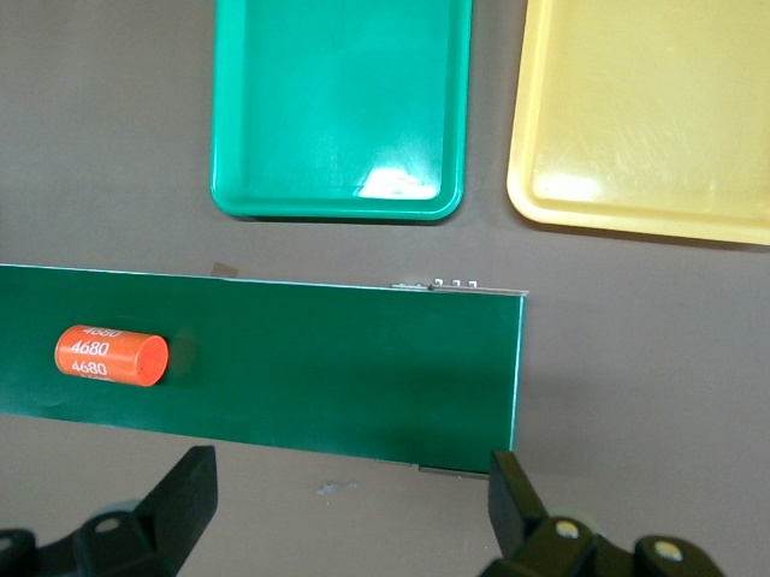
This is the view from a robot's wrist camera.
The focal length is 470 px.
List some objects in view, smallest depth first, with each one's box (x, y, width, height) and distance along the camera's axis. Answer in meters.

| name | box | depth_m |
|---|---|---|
| green plastic tray | [0, 266, 525, 205] | 0.396 |
| orange cylinder | [54, 326, 114, 61] | 0.412 |
| yellow plastic tray | [508, 0, 262, 244] | 0.421 |
| green plastic tray | [211, 0, 261, 220] | 0.472 |

